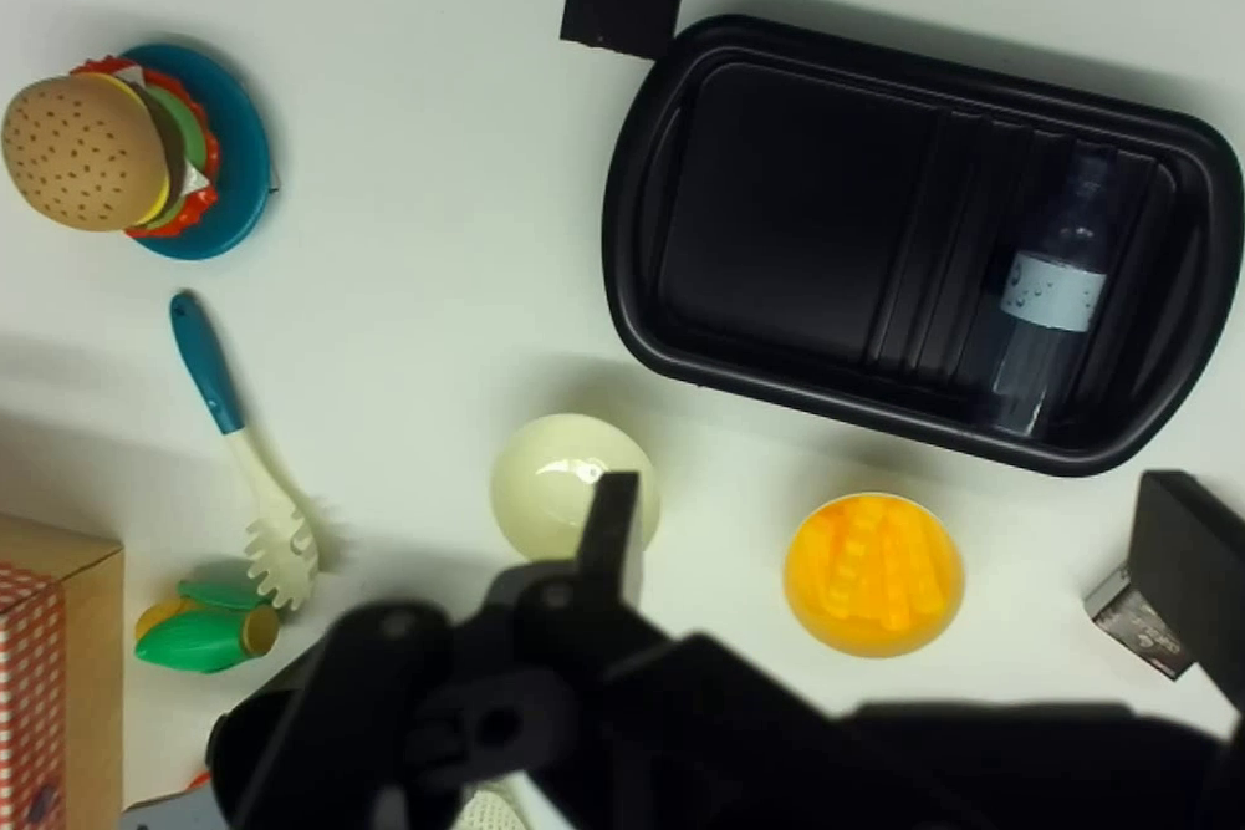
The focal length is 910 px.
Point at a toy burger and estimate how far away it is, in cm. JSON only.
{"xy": [81, 153], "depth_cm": 38.1}
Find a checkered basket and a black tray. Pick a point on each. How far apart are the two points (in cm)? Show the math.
Checkered basket: pixel (31, 704), depth ≈ 46.7 cm
Black tray: pixel (796, 203), depth ≈ 40.6 cm
Difference in the image plane ≈ 45.6 cm
Depth difference = 46.7 − 40.6 = 6.1 cm
Total distance = √(difference in the image plane² + depth difference²) = √(45.6² + 6.1²) = 46.0 cm
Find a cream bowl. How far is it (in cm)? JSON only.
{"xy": [555, 483], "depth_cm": 44.5}
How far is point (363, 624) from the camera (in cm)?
10.7
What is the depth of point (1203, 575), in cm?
13.8
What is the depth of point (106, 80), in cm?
38.9
